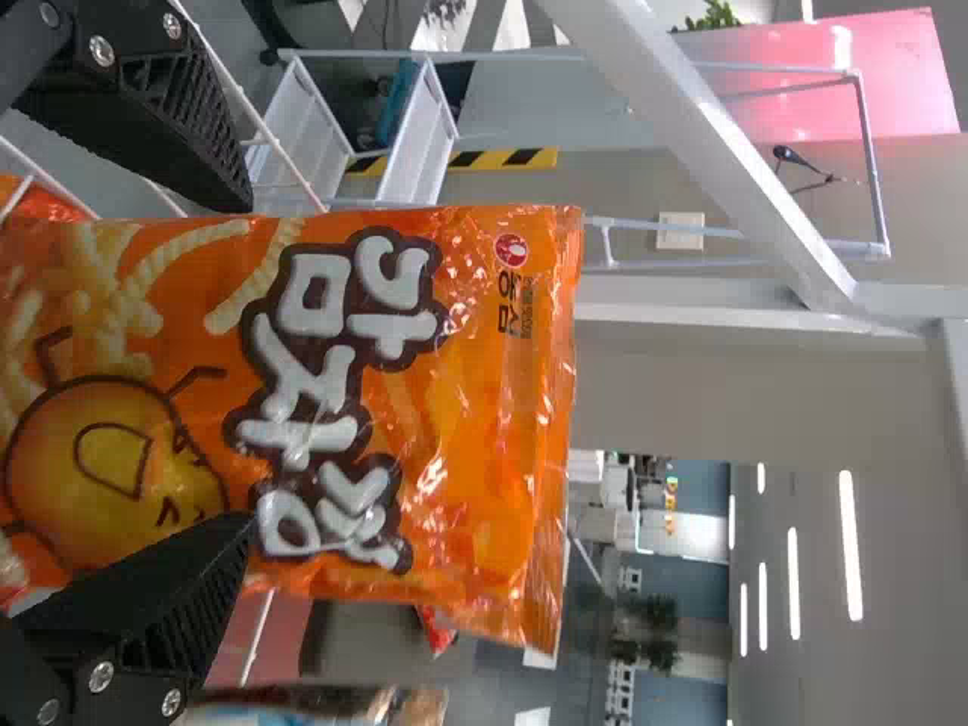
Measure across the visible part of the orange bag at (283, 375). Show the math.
Real size ~ 13.1 cm
Edge pixels: (273, 586), (291, 220)
Size in pixels = sqrt((291 - 273)**2 + (586 - 220)**2) = 366 px
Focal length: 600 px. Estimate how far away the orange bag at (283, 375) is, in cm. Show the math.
Distance from the camera = focal length * real size / size in pixels = 600 * 13.1 / 366 = 21.5 cm
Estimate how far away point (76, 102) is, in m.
0.110
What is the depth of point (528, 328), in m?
0.225
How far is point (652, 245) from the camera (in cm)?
151.9
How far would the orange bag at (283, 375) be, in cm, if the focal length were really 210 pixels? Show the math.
Distance from the camera = focal length * real size / size in pixels = 210 * 13.1 / 366 = 7.5 cm
